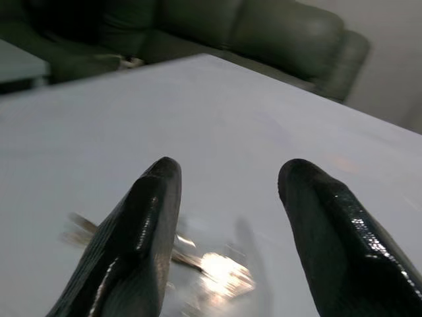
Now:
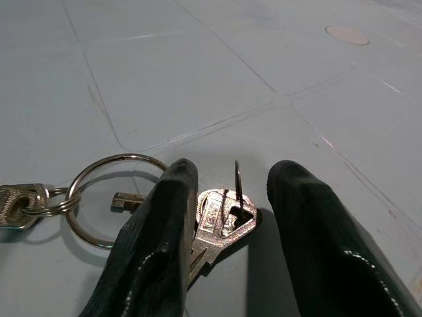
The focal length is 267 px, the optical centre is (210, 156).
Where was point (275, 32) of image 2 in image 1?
[278, 146]
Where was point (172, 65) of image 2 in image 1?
[204, 158]
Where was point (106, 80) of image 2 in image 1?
hidden
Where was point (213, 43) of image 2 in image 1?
[233, 147]
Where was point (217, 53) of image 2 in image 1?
[235, 155]
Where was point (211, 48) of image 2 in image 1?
[231, 151]
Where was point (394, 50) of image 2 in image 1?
[363, 175]
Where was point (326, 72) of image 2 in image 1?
hidden
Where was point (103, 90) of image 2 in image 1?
hidden
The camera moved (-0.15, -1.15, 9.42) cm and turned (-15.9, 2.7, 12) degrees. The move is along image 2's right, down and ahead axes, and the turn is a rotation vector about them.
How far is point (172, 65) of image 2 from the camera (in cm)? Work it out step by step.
Match in image 1: (204, 158)
Lens distortion: small
Without the rotation = (204, 158) rotated by (15.9, -2.7, -12) degrees = (184, 85)
Disparity in y = 85 - 65 = 20 px
Pixels from centre = 85 - 156 = -71 px
Depth = (focal length * move down - pixels from centre * move ahead) / disparity = (267 * (-1.15) - (-71) * 9.42) / 20 = (-307.05 - (-668.82)) / 20 = 361.77 / 20 = 18.1 cm
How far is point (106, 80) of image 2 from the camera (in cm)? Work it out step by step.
Match in image 1: hidden, so can't triangulate
Depth ≈ 15.7 cm
